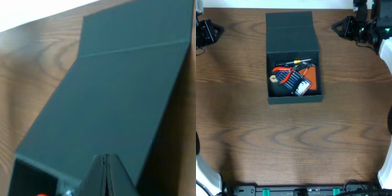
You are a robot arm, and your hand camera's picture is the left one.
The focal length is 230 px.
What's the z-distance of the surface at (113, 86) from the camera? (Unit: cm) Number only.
27.4

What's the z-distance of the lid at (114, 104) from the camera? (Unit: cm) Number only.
25.1

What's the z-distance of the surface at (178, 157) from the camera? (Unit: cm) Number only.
23.4

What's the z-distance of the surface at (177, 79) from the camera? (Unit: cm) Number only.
22.5

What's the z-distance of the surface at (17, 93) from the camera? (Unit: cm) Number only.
53.0

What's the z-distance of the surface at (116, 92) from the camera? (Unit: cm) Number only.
26.2

